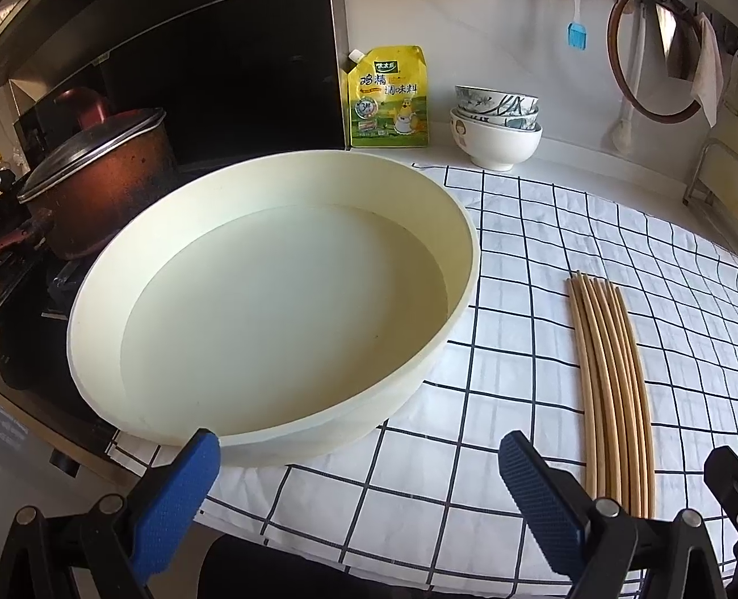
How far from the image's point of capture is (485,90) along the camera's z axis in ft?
1.18

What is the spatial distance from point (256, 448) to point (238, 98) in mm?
525

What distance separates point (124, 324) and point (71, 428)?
0.10 m

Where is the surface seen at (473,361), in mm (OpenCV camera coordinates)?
(73, 42, 232)

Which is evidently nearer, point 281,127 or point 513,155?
point 513,155

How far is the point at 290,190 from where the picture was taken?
0.33 metres

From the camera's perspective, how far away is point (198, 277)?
27.5 cm

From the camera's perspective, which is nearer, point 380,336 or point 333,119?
point 380,336

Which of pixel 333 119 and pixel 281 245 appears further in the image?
pixel 333 119

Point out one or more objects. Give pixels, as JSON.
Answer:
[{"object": "basin", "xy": [452, 317]}]

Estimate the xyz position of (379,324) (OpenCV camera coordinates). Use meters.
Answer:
(0.007, 0.016, 0.230)

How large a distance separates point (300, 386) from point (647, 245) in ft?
1.43

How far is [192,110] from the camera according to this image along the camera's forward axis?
46.9cm

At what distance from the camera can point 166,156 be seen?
30.0cm

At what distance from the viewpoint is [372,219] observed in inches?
12.35

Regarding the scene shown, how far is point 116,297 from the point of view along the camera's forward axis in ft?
0.76

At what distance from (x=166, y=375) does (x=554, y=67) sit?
63.8 centimetres

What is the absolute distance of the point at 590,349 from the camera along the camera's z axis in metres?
0.23
